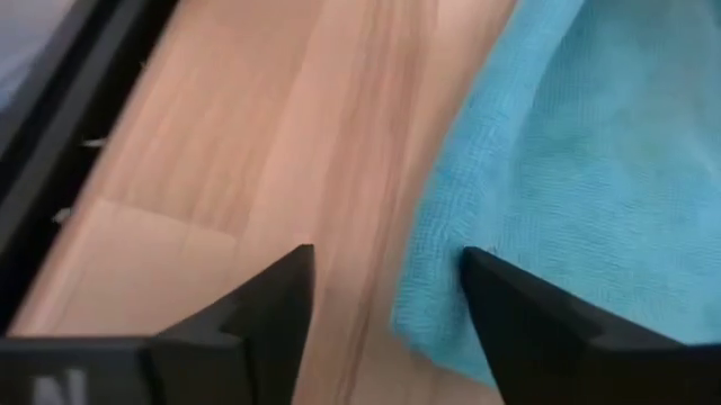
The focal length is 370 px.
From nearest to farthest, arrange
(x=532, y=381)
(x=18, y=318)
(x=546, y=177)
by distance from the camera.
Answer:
(x=532, y=381), (x=18, y=318), (x=546, y=177)

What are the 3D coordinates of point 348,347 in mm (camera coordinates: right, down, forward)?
(-4, 45, 113)

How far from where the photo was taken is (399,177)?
0.438ft

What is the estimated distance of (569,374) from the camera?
60 millimetres

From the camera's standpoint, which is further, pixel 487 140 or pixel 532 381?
pixel 487 140

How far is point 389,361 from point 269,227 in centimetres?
5.7

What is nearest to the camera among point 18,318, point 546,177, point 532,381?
point 532,381

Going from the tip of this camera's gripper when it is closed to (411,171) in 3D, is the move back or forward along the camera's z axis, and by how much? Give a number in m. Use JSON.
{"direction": "forward", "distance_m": 0.026}

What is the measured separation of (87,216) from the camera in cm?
10.9

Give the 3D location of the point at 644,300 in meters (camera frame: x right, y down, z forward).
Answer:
(0.100, 0.034, 0.127)

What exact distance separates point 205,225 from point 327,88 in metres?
0.066

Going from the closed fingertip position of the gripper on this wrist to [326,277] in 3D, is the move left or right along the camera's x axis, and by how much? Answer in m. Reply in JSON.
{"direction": "left", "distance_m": 0.022}

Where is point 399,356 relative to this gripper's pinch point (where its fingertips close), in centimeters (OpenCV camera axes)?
(0.2, 3.0, 0.6)

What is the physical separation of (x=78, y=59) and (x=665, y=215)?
0.709 ft

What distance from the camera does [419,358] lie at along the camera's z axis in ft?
0.383

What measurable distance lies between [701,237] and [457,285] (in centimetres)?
11.0

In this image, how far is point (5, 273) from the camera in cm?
9.9

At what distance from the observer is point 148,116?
0.398 feet

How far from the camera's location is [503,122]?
0.111m

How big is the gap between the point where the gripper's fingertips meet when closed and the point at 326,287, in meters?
0.025

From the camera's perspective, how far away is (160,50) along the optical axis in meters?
0.129

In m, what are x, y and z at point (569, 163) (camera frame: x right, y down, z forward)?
(0.079, -0.015, 0.137)

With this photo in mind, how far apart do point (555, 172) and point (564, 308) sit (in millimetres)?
82

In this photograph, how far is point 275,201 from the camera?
0.122m

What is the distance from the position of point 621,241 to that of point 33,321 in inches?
7.42

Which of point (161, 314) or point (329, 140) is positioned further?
point (329, 140)
